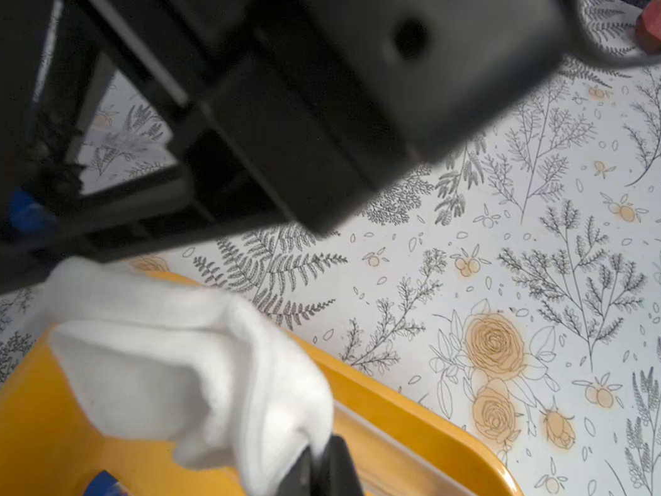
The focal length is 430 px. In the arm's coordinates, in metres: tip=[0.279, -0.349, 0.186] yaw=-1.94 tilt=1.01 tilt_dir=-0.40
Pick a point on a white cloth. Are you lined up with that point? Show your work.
White cloth: at (174, 356)
Going straight down, the gripper lands at: (300, 472)
Offset right in the picture ≈ -0.031 m
Offset up in the picture ≈ 0.017 m
Picture right, in the arm's axes = (cos(yaw), sin(yaw)) = (cos(-1.94), sin(-1.94)) = (-0.361, -0.933)
Picture up, in the arm's axes = (-sin(yaw), cos(yaw)) = (0.933, -0.361)
Move = offset right × picture right + offset up × picture up = -0.031 × (-0.361, -0.933) + 0.017 × (0.933, -0.361) = (0.027, 0.023) m
New position = tip + move = (0.279, -0.349) + (0.027, 0.023) = (0.306, -0.326) m
Length of the move = √(0.027² + 0.023²) = 0.035 m
Lined up (within 0.02 m)? 0.035 ≥ 0.02, so no
